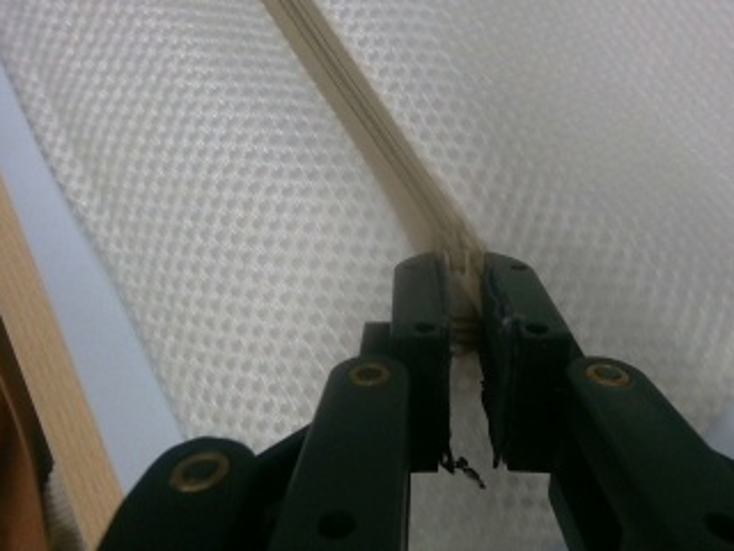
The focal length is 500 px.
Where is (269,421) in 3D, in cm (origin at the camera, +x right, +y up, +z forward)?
(-1.9, -2.9, 10.2)

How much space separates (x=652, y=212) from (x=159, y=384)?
117 mm

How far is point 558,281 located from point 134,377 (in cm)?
9.6

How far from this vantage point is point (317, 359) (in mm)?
104

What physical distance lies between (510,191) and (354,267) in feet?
0.130

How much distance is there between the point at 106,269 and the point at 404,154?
0.251 feet

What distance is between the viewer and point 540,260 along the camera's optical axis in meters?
0.107

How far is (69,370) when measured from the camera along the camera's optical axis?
0.122 metres

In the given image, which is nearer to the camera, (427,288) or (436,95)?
(427,288)

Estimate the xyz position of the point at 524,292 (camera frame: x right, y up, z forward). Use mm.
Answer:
(27, -3, 83)

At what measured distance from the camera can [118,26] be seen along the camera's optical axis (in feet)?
0.514

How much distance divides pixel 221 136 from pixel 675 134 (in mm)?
121

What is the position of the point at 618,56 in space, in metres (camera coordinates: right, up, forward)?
(0.073, 0.064, 0.138)

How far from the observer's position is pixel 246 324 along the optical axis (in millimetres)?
108

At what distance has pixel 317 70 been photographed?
13.2cm

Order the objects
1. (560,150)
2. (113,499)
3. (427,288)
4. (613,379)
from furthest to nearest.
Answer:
(560,150)
(113,499)
(427,288)
(613,379)

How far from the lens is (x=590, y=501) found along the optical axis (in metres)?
0.062

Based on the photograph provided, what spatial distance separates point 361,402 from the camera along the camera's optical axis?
0.065 metres

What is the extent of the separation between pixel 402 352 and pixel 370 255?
0.038 metres

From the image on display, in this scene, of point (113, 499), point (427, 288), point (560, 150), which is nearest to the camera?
point (427, 288)

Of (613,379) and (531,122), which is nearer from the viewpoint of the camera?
(613,379)

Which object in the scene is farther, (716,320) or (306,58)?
(306,58)

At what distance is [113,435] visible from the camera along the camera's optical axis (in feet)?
0.367
